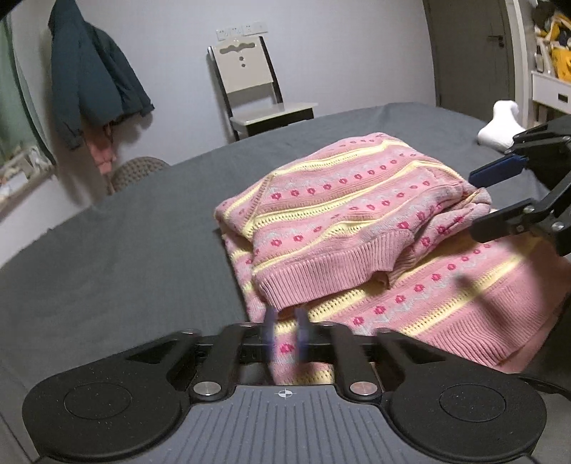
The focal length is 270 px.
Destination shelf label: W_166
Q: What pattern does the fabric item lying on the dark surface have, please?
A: Stripes with small printed motifs
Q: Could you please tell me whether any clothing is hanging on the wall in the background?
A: Yes, there is.
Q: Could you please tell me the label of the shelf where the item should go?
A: W_166
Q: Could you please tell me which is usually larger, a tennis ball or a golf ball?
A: A tennis ball is usually larger than a golf ball.
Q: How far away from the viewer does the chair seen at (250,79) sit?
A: about 1.44 m
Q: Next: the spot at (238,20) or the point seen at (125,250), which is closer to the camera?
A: the point seen at (125,250)
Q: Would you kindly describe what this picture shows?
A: A black gripper faces a folded pink and yellow striped fabric item on a dark grey surface, with a robot arm at the right and a pale chair and hanging clothes in the background.
